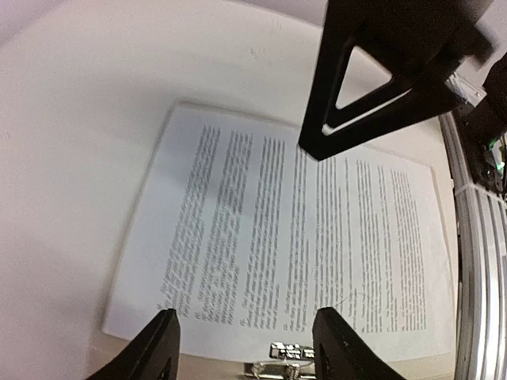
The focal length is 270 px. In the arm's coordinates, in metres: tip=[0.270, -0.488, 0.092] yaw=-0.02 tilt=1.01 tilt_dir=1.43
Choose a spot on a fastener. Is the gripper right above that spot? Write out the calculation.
Fastener: at (289, 366)
Spot straight below the gripper: (223, 329)
Offset right in the image ≈ 0.045 m
Offset up in the image ≈ -0.026 m
Image right, in the arm's axes = (cos(yaw), sin(yaw)) = (cos(-0.02), sin(-0.02)) = (1.000, -0.020)
Image up, in the arm's axes = (-sin(yaw), cos(yaw)) = (0.020, 1.000)
Move = offset right × image right + offset up × image up = 0.045 × (1.000, -0.020) + (-0.026) × (0.020, 1.000) = (0.044, -0.027) m
Target = tip + move = (0.270, -0.488) + (0.044, -0.027) = (0.314, -0.515) m
Length of the move = √(0.044² + (-0.027)²) = 0.052 m
Lined up (within 0.02 m)? 0.052 ≥ 0.02, so no
